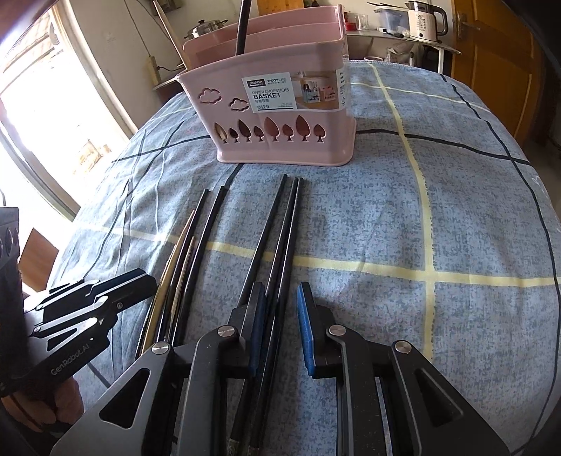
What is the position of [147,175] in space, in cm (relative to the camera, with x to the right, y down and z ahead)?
(-18.5, -8.4, 25.4)

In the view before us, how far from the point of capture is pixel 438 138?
0.169m

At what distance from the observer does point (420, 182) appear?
0.146m

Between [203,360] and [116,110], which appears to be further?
[116,110]

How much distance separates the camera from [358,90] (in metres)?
0.256

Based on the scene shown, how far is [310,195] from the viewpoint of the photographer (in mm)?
165

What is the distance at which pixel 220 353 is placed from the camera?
0.219 ft

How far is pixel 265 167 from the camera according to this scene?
198 mm

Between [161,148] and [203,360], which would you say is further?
[161,148]

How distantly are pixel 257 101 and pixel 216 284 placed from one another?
14.4 cm

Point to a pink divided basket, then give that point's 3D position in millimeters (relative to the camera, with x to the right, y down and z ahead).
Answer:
(280, 105), at (1, -102, 147)

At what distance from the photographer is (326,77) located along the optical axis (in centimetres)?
11.5

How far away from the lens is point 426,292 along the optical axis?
0.346 feet

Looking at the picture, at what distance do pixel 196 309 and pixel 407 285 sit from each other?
0.139 m

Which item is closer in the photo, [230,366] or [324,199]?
[230,366]

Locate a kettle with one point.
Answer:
(423, 17)

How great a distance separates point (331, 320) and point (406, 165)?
0.488ft

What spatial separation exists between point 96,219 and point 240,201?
0.863ft

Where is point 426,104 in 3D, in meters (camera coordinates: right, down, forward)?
(0.209, -0.185, 0.209)
